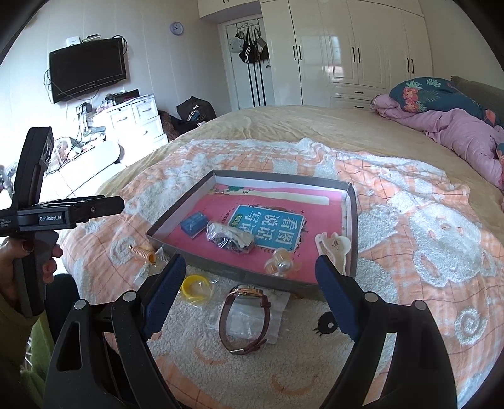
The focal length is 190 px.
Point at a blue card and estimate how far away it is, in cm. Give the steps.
Location: (194, 223)
Edges: (184, 232), (206, 216)
Size in pixels = sqrt((206 - 184)**2 + (232 - 216)**2) = 27 px
Real size ~ 4.6 cm
Distance from the camera = focal length * real size / size in pixels = 190 * 4.6 / 27 = 32.4 cm
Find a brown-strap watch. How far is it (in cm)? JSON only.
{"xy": [244, 315], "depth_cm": 19.1}
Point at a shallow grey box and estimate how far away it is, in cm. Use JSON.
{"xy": [180, 204], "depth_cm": 35.3}
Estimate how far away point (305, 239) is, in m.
0.283
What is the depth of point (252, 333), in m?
0.174
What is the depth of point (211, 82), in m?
2.596
